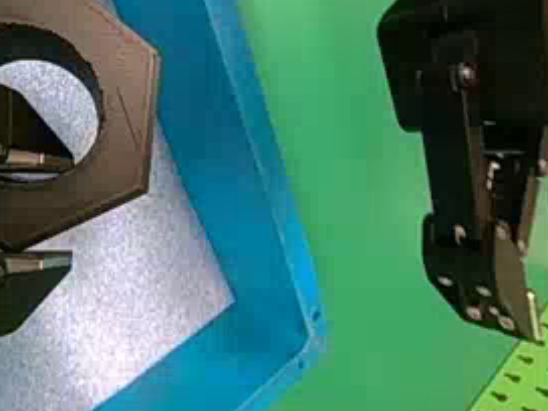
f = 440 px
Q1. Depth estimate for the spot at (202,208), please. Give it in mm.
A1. It's roughly 318 mm from the lens.

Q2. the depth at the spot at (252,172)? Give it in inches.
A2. Somewhere near 10 in.

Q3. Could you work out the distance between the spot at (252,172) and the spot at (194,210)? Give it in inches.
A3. Looks like 4 in.

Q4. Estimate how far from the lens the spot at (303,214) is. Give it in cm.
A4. Around 42 cm.

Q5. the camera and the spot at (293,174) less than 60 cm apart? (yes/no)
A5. Yes.

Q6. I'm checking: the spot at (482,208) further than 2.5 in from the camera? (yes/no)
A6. Yes.

